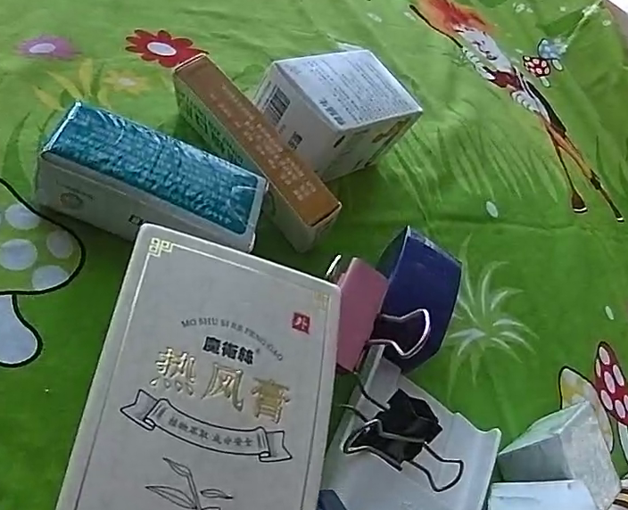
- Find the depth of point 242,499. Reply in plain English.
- From the look of it, point 242,499 is 9.9 centimeters from the camera.
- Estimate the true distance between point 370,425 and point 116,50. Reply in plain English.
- From point 370,425 to point 116,50 it is 19.1 centimeters.
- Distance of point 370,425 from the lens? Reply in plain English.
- Point 370,425 is at a depth of 16.2 centimeters.
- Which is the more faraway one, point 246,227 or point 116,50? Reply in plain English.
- Given point 246,227 and point 116,50, the farther one from the lens is point 116,50.
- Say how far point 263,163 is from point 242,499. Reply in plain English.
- Taking depth into account, point 263,163 and point 242,499 are 11.9 centimeters apart.
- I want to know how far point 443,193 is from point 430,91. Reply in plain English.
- The Euclidean distance from point 443,193 to point 430,91 measures 9.7 centimeters.
